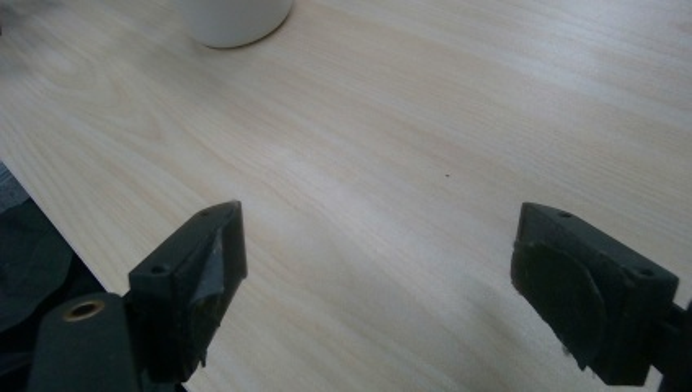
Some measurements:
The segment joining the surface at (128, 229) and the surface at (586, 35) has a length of 24.0cm.
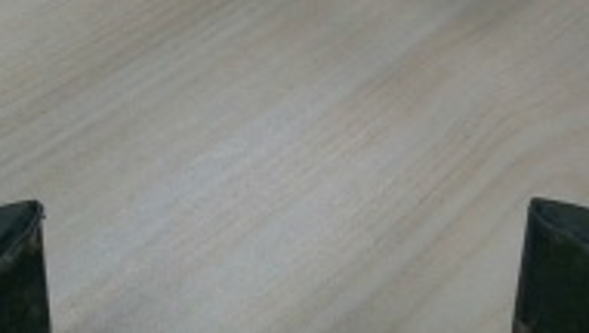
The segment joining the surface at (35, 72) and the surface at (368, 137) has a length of 7.3cm.
